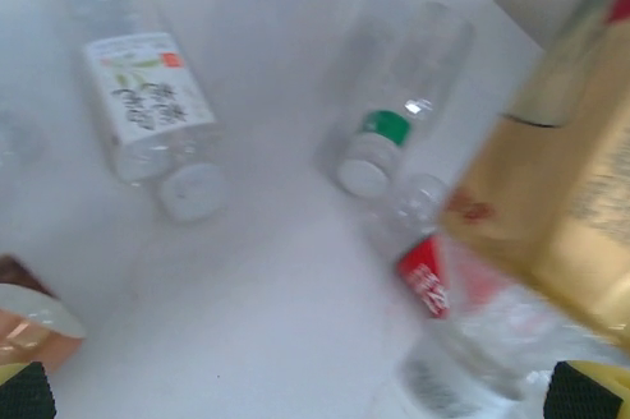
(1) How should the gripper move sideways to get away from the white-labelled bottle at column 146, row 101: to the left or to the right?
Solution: Right.
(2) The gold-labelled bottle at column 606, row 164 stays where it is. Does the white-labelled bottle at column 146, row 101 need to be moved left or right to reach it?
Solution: Right.
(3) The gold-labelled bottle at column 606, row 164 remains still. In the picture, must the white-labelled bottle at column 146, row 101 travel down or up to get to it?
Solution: Down.
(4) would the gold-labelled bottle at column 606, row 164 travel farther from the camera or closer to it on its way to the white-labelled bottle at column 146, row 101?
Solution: Farther.
